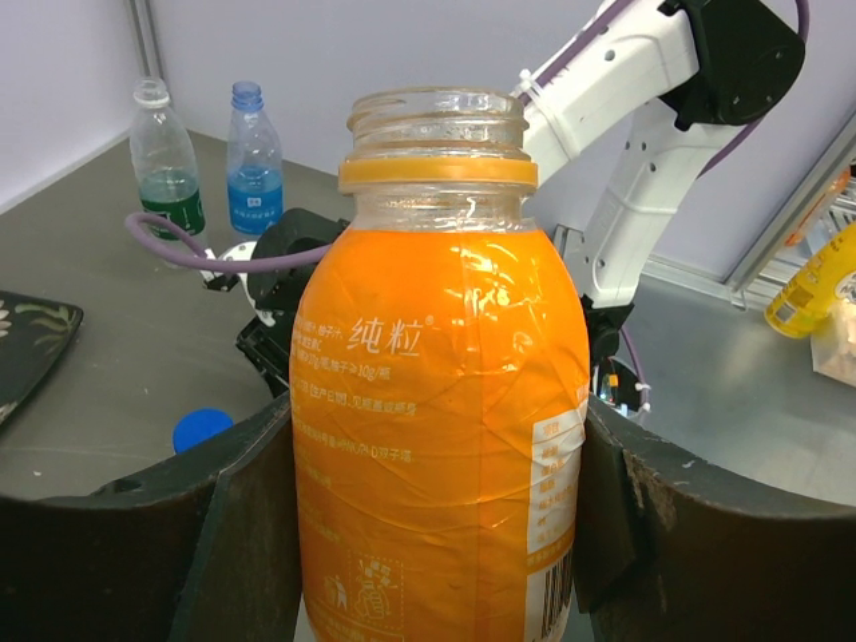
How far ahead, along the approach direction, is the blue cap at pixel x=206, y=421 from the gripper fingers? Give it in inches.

Approx. 2.0 in

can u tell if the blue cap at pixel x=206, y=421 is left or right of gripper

Left

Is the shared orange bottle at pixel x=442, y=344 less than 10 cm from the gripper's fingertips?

Yes

